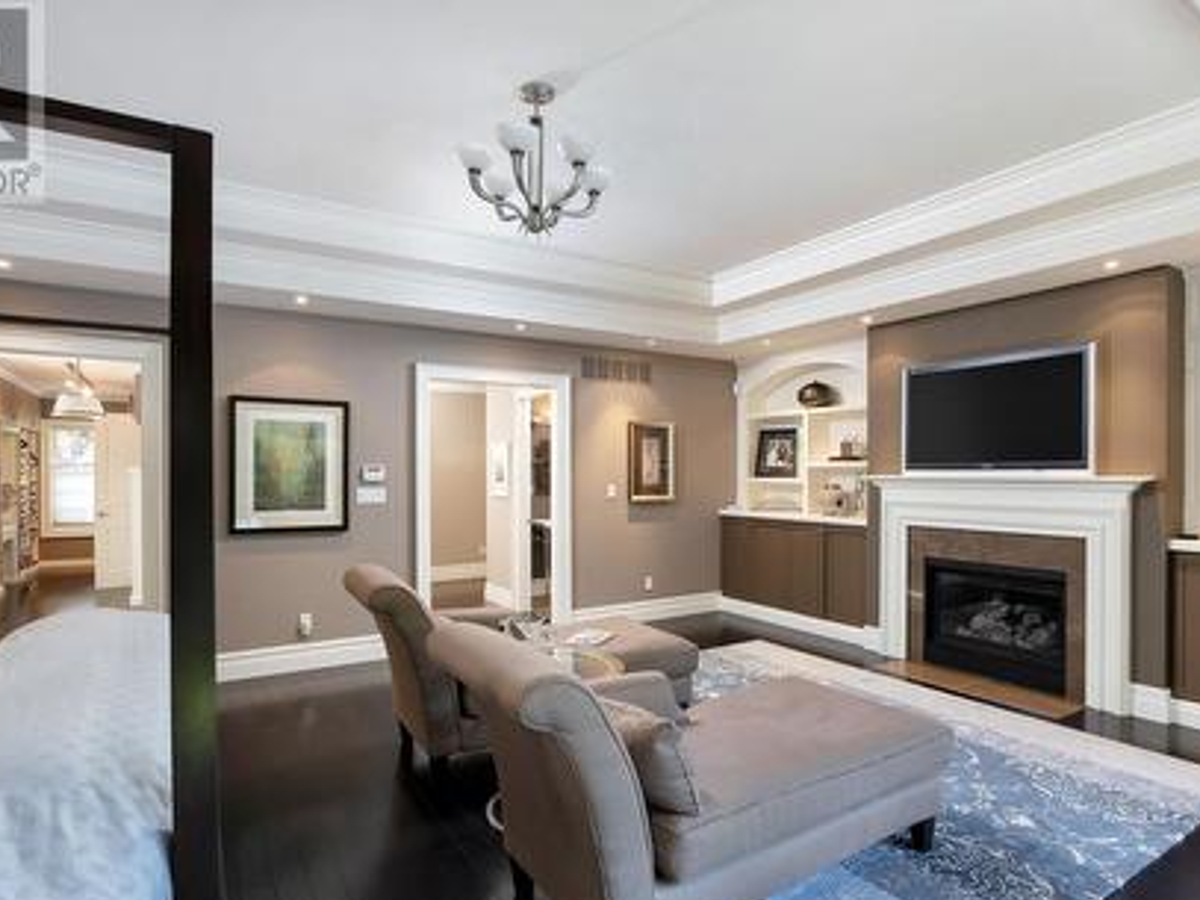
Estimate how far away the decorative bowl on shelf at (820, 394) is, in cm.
660.2
